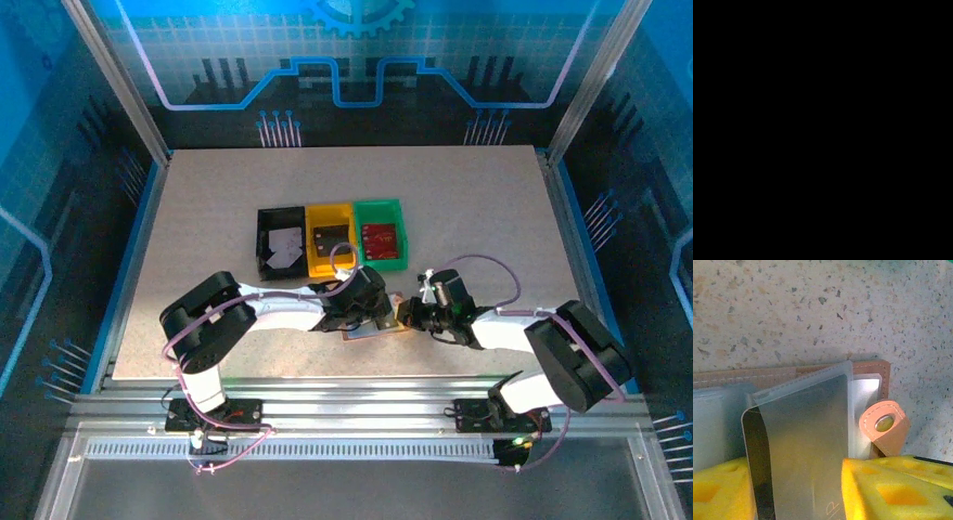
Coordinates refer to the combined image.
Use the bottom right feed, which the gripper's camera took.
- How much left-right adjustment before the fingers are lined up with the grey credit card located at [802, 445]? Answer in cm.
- Right by 0.1 centimetres
